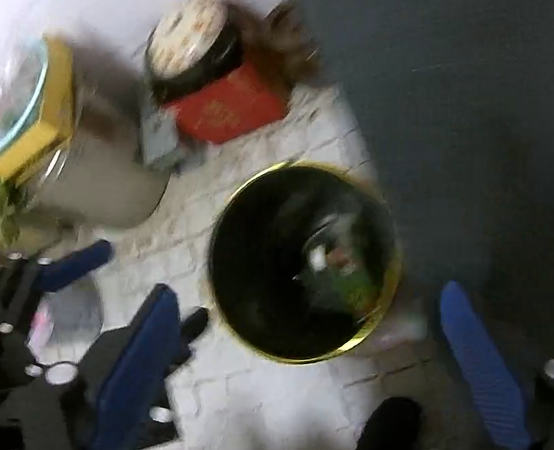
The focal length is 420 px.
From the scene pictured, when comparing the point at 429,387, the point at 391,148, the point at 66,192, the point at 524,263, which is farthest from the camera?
the point at 66,192

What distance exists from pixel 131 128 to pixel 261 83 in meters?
0.43

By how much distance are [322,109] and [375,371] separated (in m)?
0.69

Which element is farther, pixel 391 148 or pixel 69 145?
pixel 69 145

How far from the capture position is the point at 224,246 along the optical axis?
0.59 meters

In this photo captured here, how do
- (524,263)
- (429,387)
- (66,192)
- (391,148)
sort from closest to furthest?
(524,263) < (391,148) < (429,387) < (66,192)

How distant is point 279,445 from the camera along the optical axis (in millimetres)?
929

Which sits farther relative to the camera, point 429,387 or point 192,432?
point 192,432

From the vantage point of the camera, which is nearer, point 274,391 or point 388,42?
point 388,42

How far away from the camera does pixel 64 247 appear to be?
4.374ft

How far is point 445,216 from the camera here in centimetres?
19.3

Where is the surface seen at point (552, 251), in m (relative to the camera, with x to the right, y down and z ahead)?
(0.128, 0.015, 0.165)

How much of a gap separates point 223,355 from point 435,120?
962 millimetres

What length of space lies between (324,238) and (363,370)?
35.3 cm

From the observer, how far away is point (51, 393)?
0.07 m

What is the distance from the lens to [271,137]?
1.15 meters

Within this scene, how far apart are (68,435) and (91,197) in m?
1.10

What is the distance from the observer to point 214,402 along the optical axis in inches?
40.55

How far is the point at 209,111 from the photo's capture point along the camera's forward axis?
102.3 cm

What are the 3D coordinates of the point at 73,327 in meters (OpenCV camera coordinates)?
(-0.643, 0.333, 1.180)

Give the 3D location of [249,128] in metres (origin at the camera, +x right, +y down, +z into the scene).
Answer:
(-0.079, -0.265, 1.130)

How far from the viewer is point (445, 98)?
202mm

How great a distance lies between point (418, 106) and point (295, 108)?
0.96 metres
